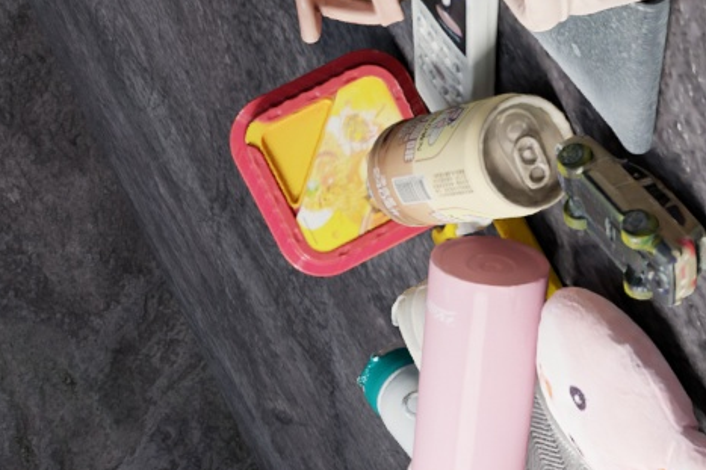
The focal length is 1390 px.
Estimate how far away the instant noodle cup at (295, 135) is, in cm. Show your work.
Edge pixels: (249, 192), (424, 106)
Real size: about 12.2 cm
Size in the image = sqrt((424 - 249)^2 + (192 - 106)^2) = 195 px
Depth = focal length * real size / size in the image = 1390 * 12.2 / 195 = 87.0 cm
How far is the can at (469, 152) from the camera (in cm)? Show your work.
Edge pixels: (366, 163), (574, 135)
Real size: about 10.4 cm
Size in the image = sqrt((574 - 366)^2 + (163 - 135)^2) = 210 px
Depth = focal length * real size / size in the image = 1390 * 10.4 / 210 = 68.8 cm
